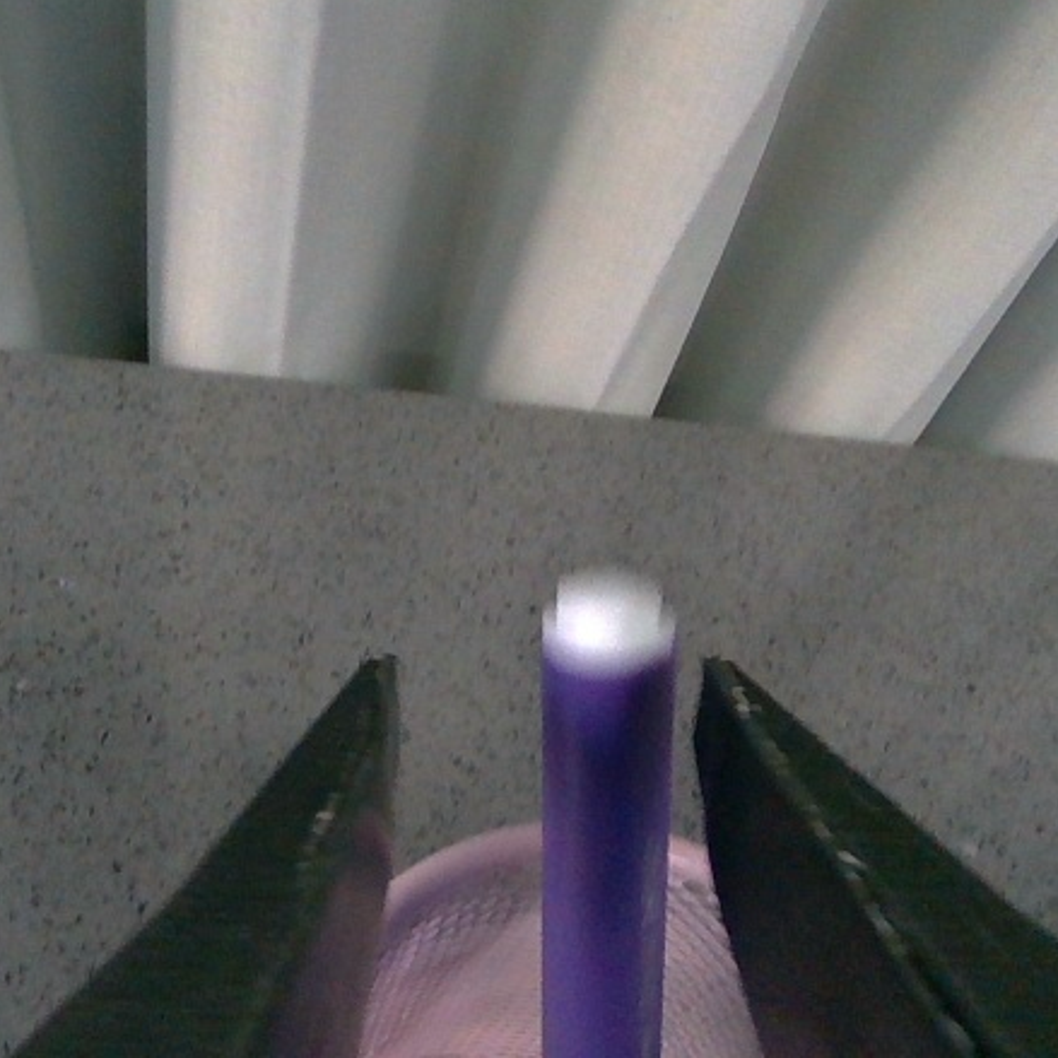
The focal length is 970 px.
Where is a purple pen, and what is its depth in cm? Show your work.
Pixel: (608, 998)
Endpoints: (543, 814), (668, 814)
Span in the image = 668 − 543 = 125 px
Actual span ≈ 1.3 cm
Depth = focal length × actual span ÷ span in the image = 970 × 1.3 ÷ 125 = 10.1 cm
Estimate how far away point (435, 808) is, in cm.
24.0
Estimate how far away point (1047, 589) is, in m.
0.367
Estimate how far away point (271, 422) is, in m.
0.336
